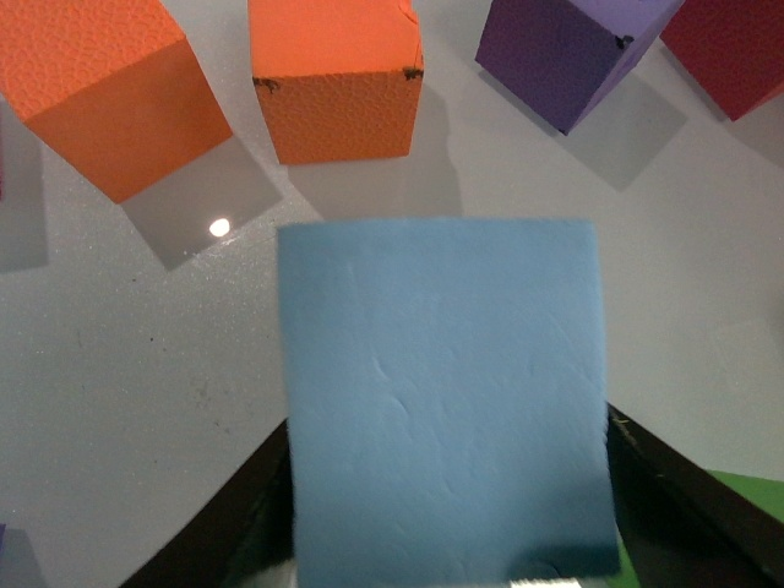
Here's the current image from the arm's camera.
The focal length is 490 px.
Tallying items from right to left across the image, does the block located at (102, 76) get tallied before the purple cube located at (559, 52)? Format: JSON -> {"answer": "no"}
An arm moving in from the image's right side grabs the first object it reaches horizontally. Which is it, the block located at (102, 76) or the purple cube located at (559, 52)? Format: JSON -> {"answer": "the purple cube"}
